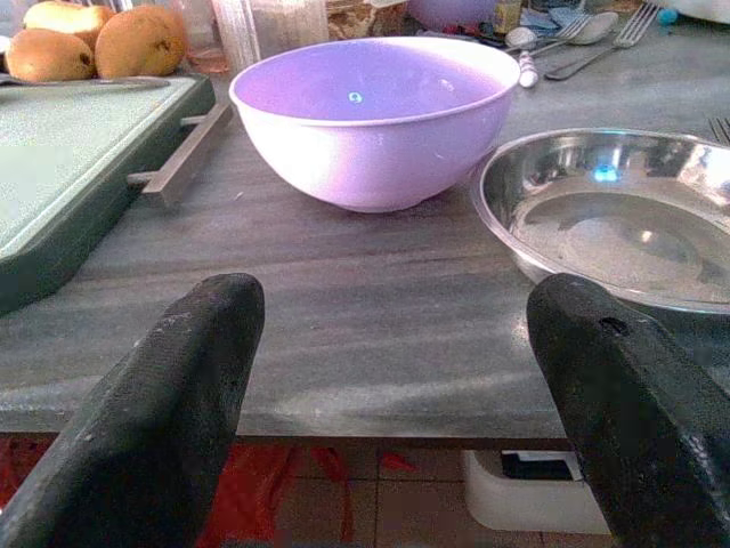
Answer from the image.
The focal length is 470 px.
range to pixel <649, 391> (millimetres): 62
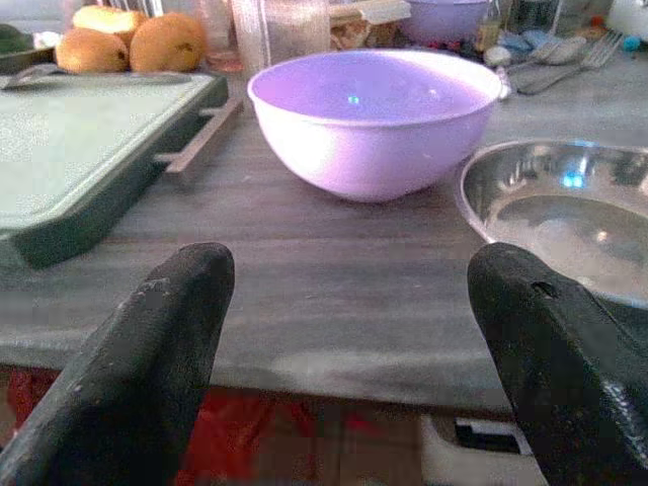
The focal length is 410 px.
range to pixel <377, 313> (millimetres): 171
